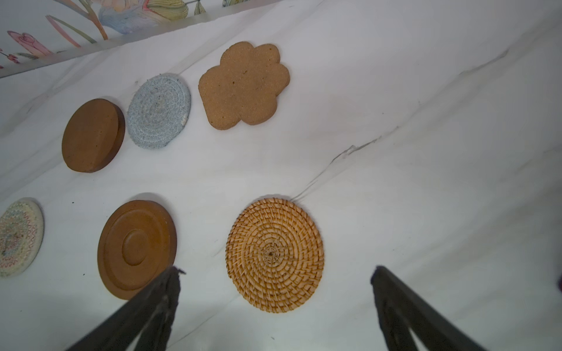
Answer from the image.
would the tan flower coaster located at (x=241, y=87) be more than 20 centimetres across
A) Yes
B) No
B

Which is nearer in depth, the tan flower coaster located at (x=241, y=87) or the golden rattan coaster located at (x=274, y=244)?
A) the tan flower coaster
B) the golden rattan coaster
B

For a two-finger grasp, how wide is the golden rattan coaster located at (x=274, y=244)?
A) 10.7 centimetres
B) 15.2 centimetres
A

